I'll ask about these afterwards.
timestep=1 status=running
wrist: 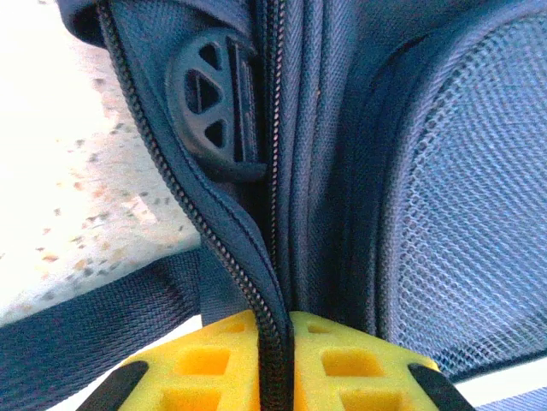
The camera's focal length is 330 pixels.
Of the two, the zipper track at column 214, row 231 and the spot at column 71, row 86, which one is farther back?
The spot at column 71, row 86.
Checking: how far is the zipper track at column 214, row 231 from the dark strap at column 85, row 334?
6 cm.
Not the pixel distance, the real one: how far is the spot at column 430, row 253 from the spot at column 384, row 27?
6 cm.
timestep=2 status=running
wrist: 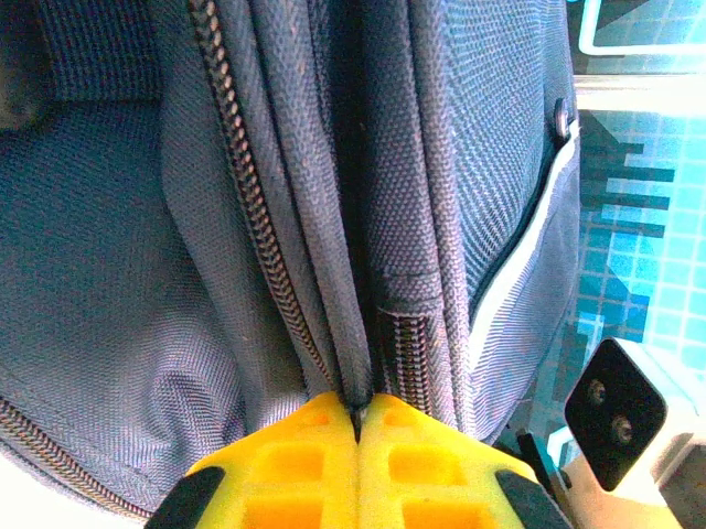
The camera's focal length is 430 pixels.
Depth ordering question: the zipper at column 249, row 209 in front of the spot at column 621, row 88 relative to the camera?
Yes.
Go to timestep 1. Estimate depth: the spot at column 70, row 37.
9 cm.
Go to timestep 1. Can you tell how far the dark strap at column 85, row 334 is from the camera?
9 cm.
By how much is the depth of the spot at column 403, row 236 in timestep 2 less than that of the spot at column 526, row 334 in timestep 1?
2 cm.
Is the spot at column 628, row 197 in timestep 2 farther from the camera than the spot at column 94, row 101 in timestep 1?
Yes.
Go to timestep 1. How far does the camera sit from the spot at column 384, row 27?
9 cm.
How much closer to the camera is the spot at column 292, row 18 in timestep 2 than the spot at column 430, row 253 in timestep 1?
3 cm.
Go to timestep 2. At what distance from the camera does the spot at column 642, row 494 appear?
14 cm.
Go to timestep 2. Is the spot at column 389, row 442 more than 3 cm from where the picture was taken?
Yes.
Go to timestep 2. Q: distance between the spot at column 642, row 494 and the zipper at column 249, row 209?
16 cm.
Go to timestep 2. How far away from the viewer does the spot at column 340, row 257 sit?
8 cm.
